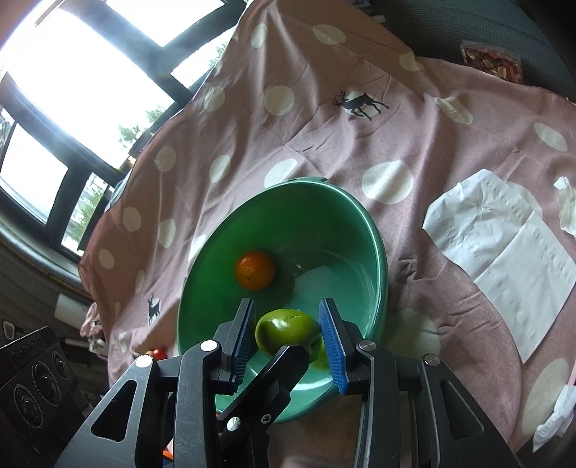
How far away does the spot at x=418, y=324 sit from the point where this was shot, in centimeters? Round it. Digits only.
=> 14
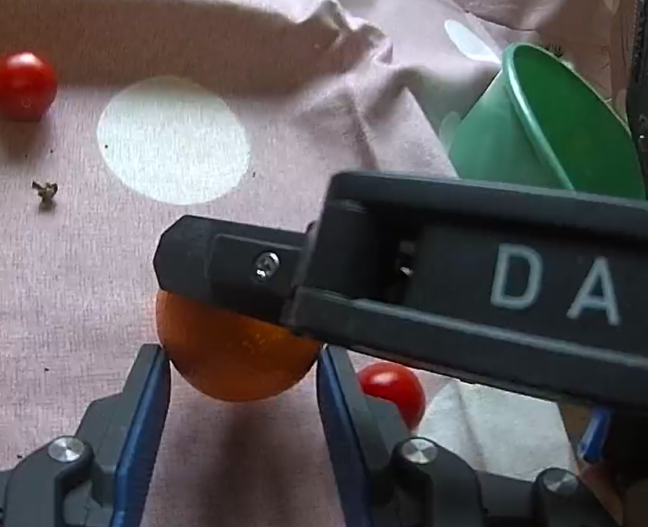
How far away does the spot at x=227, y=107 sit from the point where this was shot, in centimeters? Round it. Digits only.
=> 21
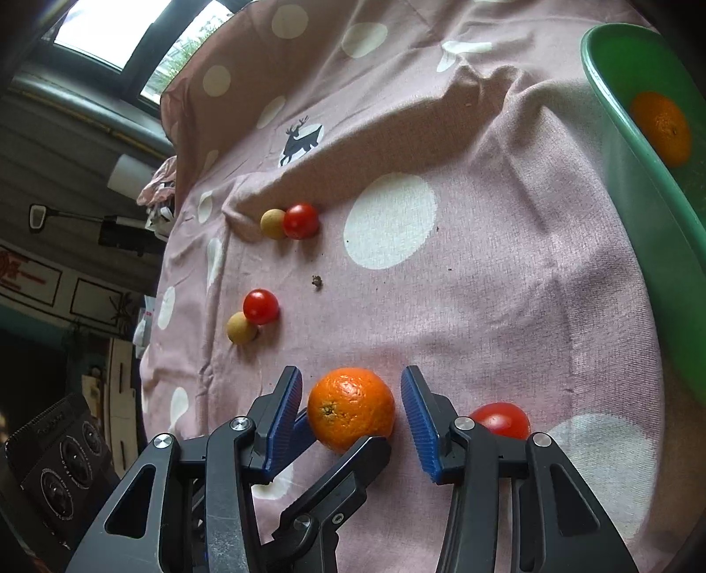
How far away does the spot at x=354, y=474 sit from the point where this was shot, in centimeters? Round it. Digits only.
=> 9
